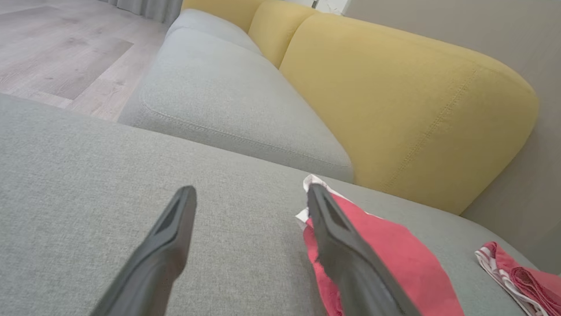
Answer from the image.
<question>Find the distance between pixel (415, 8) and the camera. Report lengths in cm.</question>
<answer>About 125.8 cm.</answer>
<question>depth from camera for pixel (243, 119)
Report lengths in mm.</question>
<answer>Around 623 mm.</answer>
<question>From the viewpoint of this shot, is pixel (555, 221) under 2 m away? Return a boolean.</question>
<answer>true</answer>
